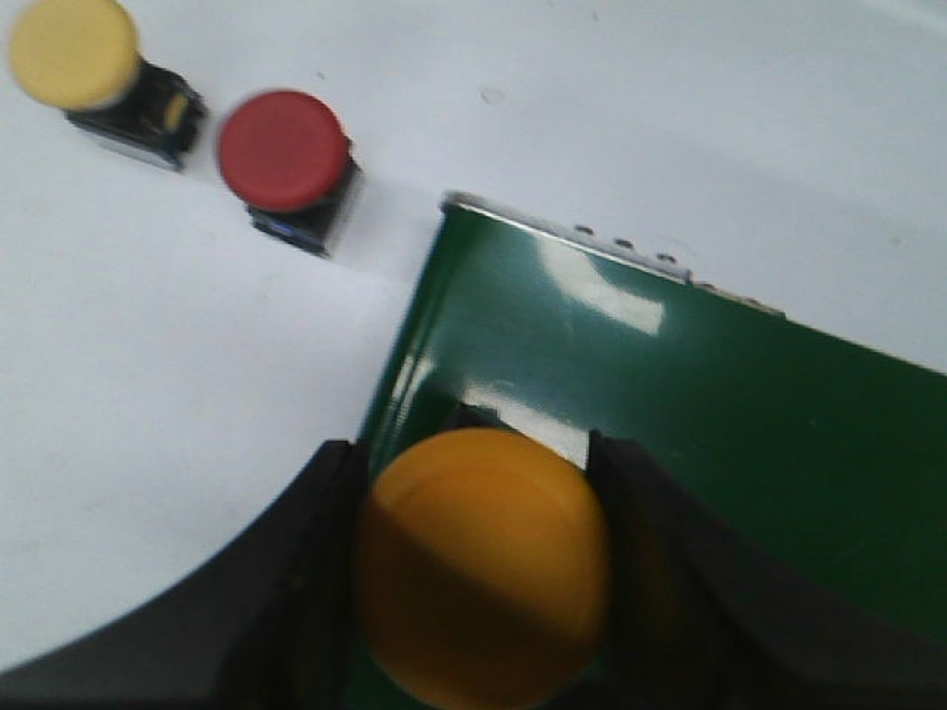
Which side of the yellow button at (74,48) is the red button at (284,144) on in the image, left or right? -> Right.
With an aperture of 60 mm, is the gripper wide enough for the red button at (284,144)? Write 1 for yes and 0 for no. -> 1
